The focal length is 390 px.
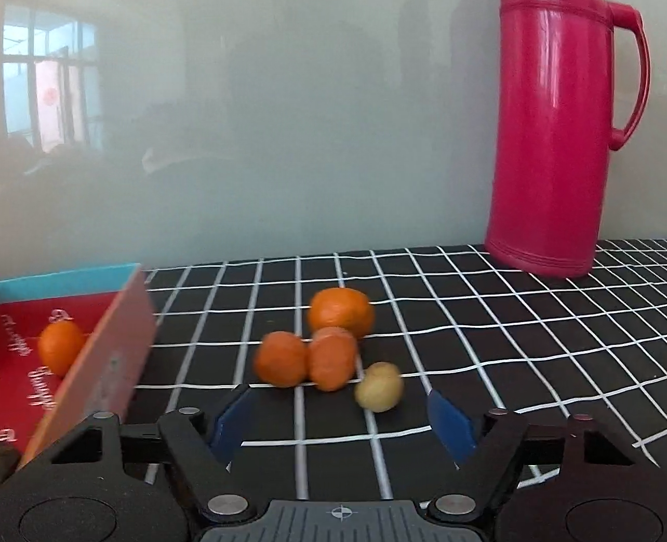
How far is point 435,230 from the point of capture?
46.1 centimetres

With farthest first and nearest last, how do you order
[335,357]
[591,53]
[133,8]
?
[133,8] > [591,53] > [335,357]

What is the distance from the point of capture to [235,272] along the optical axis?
386mm

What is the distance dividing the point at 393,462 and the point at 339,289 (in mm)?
122

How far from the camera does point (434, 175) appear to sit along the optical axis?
436 mm

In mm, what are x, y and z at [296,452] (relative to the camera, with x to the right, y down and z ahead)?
(-19, 93, 184)

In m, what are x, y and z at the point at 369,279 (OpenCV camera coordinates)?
(0.034, 0.008, 0.362)

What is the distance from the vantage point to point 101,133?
1.229 feet

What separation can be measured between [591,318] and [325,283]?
24.8 centimetres

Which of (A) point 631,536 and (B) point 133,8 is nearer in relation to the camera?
(A) point 631,536

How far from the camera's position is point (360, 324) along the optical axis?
25.2 cm

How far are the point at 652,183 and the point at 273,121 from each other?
579mm

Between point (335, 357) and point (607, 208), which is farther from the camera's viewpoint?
point (607, 208)

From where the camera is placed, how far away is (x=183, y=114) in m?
0.381

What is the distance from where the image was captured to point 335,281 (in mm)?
361

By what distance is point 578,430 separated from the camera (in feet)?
0.258

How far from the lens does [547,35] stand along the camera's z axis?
0.916ft

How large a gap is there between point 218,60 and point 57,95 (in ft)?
0.683

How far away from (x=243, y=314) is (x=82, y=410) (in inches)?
6.78

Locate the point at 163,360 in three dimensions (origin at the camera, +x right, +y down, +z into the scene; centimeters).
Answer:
(-12.2, 6.3, 25.4)

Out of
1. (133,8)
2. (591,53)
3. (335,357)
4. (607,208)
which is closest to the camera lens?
(335,357)

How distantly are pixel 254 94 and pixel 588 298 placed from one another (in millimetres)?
400
